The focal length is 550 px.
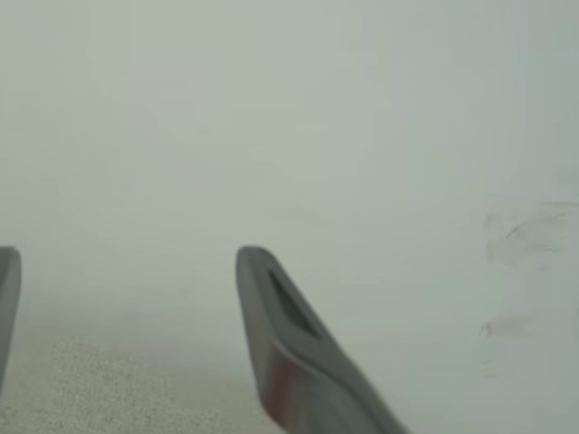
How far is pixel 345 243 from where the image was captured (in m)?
0.539

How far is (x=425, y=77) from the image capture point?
0.488m

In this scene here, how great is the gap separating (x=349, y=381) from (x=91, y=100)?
44.9cm

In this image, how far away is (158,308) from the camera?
21.81 inches

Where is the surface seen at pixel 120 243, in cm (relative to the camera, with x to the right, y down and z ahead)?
(-16.4, 2.5, 52.4)

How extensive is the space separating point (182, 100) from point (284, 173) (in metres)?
0.112

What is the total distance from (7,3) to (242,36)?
0.207 meters

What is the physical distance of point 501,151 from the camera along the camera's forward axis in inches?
20.27

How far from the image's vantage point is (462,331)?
579mm

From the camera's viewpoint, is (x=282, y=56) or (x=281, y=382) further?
(x=282, y=56)

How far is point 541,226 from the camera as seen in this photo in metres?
0.542

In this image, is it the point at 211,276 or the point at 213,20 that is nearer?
the point at 213,20

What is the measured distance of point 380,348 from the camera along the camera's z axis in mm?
583

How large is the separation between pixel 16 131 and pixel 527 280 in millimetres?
487

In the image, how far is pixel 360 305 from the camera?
56.4cm

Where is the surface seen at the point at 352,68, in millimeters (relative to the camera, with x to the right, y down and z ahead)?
(48, -121, 480)

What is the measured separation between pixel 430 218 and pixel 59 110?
346mm

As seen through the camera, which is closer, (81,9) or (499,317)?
(81,9)

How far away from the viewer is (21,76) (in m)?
0.457

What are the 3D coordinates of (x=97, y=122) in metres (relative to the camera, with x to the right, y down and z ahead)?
(-0.172, -0.088, 0.478)

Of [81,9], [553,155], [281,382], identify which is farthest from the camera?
[553,155]

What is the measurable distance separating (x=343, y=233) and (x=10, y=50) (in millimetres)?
346

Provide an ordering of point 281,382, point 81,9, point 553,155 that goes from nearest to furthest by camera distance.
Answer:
point 281,382 < point 81,9 < point 553,155
